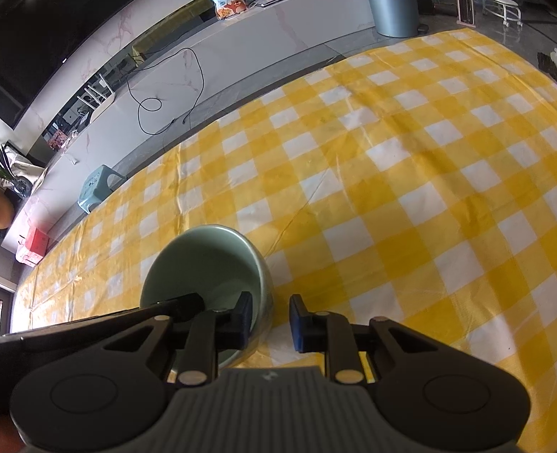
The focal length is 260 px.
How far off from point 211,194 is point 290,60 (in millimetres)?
1175

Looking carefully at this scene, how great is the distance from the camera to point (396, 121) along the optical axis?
222mm

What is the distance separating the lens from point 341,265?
7.13 inches

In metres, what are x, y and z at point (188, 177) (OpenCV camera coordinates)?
(-0.103, -0.057, 0.294)

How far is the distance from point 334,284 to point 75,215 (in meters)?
1.71

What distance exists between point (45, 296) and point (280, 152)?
0.47 metres

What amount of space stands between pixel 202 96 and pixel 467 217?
4.347ft

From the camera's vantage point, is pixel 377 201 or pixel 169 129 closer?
pixel 377 201

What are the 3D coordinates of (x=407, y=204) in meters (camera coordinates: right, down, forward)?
(0.096, -0.017, 0.183)

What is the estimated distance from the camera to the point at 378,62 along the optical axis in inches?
10.88

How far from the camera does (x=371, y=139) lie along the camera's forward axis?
0.22 meters

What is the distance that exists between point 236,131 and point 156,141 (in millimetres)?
1140

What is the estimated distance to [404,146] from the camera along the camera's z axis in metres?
0.21

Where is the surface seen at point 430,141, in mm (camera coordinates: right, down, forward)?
(133, -75, 198)

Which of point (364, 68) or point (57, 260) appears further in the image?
point (57, 260)

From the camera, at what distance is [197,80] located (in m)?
1.12

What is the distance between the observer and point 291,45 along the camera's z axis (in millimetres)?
1099

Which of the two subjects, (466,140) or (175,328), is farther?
(466,140)

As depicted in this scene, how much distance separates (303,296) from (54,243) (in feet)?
6.23

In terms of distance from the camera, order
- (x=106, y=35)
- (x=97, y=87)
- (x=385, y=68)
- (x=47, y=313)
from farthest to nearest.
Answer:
(x=97, y=87) → (x=106, y=35) → (x=47, y=313) → (x=385, y=68)

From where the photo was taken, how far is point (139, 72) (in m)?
1.08

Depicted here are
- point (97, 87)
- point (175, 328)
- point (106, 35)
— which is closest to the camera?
point (175, 328)

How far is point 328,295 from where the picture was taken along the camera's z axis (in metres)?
0.17
